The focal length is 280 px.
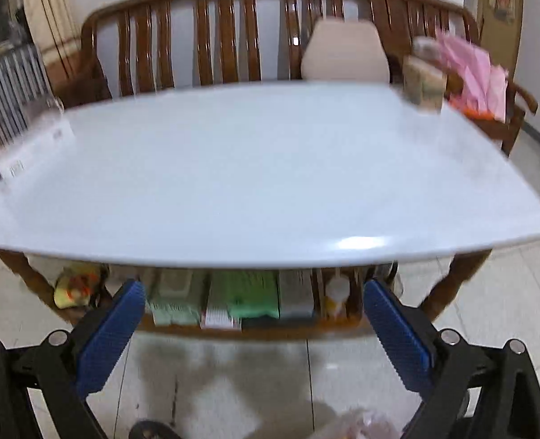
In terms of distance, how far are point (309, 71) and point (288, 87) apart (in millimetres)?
696

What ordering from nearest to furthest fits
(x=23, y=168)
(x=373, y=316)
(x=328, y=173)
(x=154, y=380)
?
1. (x=373, y=316)
2. (x=328, y=173)
3. (x=23, y=168)
4. (x=154, y=380)

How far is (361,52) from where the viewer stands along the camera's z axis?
1.041 m

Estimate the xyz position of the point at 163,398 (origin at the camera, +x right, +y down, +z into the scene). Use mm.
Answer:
(-263, 465, 557)

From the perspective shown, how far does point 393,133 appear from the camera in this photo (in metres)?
0.391

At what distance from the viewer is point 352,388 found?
57.7 centimetres

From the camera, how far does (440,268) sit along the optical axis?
809 mm

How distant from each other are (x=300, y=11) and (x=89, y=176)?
1.363 m

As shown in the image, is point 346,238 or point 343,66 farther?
point 343,66

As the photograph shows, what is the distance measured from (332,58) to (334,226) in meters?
1.122

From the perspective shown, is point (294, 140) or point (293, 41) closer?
point (294, 140)

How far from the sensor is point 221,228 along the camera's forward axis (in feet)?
0.877

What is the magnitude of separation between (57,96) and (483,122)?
6.369ft

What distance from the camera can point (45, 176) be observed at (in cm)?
35.3

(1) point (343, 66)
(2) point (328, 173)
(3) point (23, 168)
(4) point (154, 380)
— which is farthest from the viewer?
(1) point (343, 66)

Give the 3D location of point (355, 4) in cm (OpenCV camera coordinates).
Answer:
(49.2, -115.8, 110.6)

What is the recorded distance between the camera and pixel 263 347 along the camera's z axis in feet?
2.203

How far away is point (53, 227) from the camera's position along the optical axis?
0.270 m

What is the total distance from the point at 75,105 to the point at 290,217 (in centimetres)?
142.0

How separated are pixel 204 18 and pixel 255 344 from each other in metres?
1.476

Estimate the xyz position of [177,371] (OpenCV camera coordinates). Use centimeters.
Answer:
(-23.5, 40.5, 61.5)

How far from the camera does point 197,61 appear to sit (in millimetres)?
1264

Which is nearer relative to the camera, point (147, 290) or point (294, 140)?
point (294, 140)
